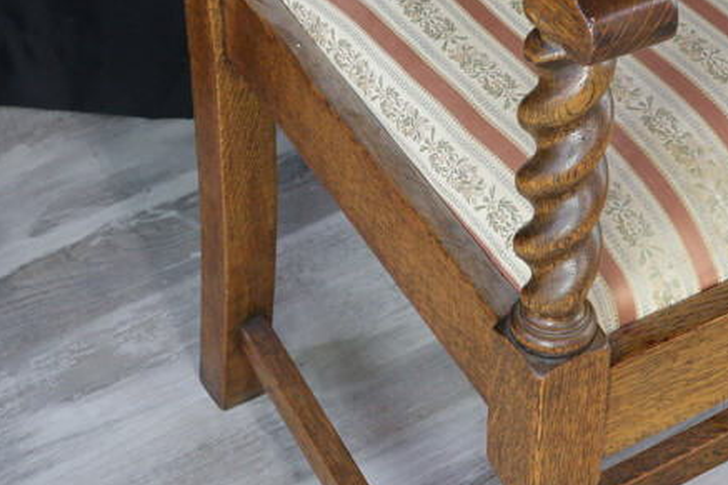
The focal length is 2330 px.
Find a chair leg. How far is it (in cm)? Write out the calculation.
Position in the image: (232, 229)
Edges: (232, 72), (232, 405)
Span in pixels = 405 − 72 = 333 px
Physical span ≈ 27.1 cm
Distance = focal length × physical span ÷ span in pixels = 2330 × 27.1 ÷ 333 = 189.6 cm
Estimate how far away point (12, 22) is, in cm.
230.1
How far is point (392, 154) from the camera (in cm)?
156.8
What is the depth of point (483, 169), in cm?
149.5
